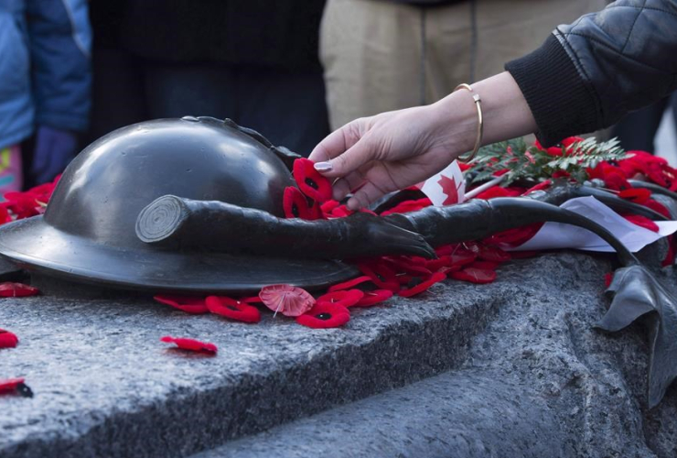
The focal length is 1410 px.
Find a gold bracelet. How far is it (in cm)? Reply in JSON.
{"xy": [478, 121], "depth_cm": 126.5}
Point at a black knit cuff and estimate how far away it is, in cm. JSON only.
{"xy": [554, 92], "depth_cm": 125.4}
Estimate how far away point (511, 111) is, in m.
1.275
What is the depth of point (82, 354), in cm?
100.9
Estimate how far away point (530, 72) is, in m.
1.266
